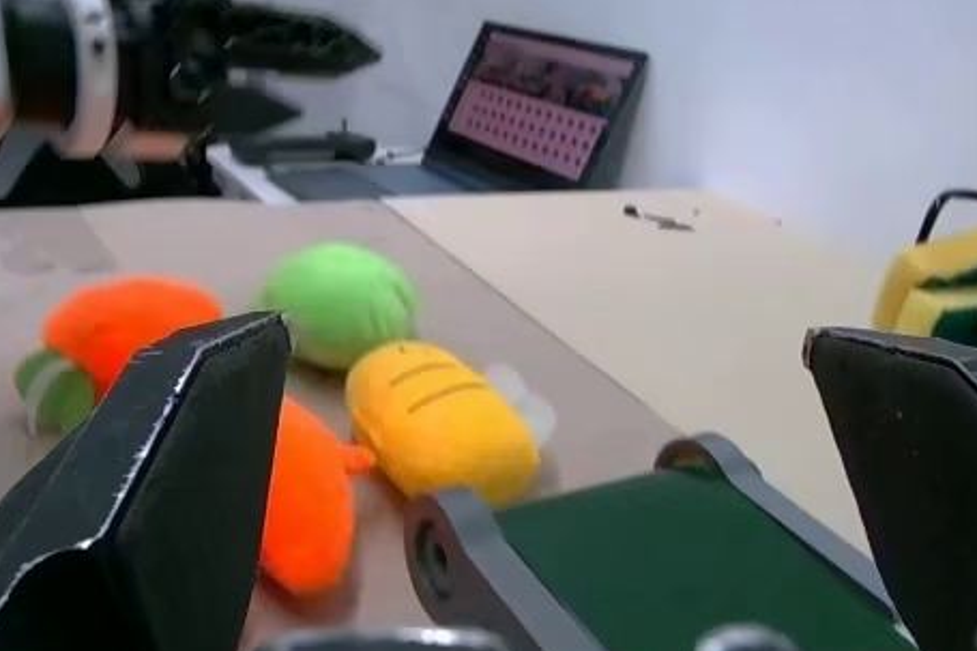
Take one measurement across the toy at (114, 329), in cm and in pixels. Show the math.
Actual span ~ 8.1 cm
Opposite edges: (23, 398), (179, 281)
Span in the image = sqrt((179 - 23)**2 + (398 - 281)**2) = 195 px
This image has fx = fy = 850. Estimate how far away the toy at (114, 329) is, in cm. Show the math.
Depth = focal length * actual span / span in the image = 850 * 8.1 / 195 = 35.3 cm
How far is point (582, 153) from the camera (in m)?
1.011
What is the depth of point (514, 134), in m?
1.116
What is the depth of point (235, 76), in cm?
34.6
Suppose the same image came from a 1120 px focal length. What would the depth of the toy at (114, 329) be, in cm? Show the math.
Depth = focal length * actual span / span in the image = 1120 * 8.1 / 195 = 46.5 cm
